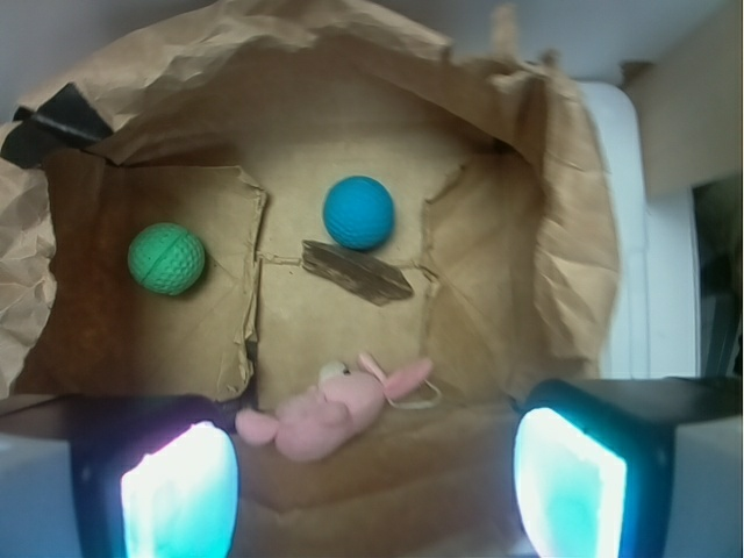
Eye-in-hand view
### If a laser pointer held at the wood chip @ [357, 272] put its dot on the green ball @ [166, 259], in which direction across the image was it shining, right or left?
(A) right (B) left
B

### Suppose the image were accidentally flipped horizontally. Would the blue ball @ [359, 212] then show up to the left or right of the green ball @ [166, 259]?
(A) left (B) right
A

